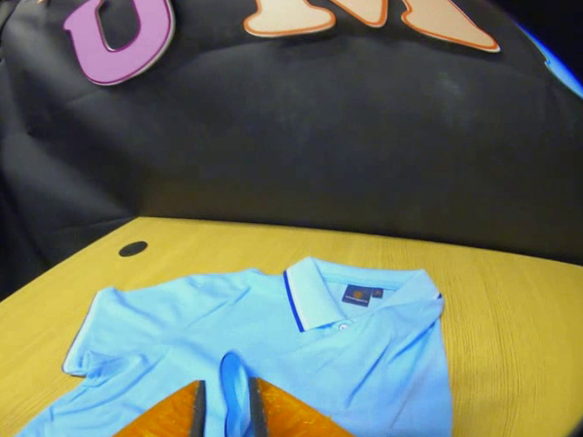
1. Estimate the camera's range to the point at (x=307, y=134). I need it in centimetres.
Close to 36.0 cm.
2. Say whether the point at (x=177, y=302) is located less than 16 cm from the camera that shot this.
Nope.
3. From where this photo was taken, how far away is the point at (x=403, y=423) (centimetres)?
I'd say 12.7 cm.
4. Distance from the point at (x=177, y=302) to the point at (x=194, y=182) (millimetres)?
My estimate is 242 mm.
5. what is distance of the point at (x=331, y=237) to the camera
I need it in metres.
I'd estimate 0.418 m.
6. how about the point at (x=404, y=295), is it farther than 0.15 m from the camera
Yep.
